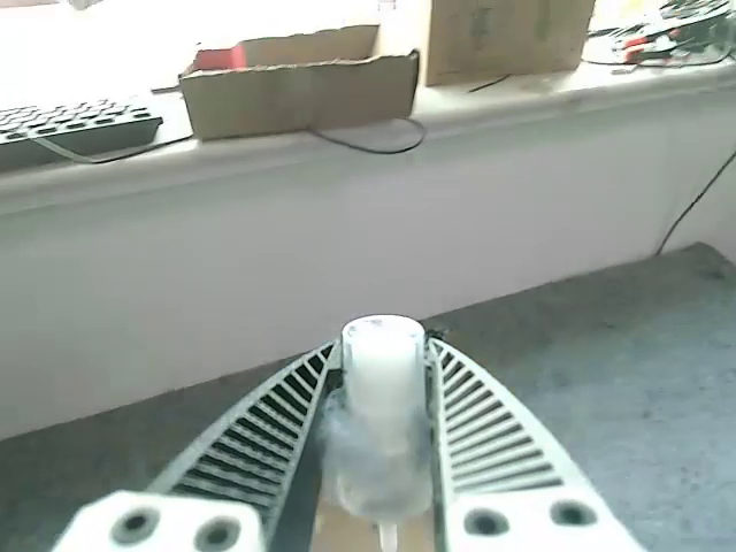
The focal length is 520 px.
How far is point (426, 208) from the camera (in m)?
0.56
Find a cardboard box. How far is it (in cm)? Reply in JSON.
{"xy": [326, 79], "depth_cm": 39.8}
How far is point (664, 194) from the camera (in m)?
0.69
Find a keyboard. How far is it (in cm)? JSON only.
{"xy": [96, 127], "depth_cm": 39.8}
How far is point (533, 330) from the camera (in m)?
0.60
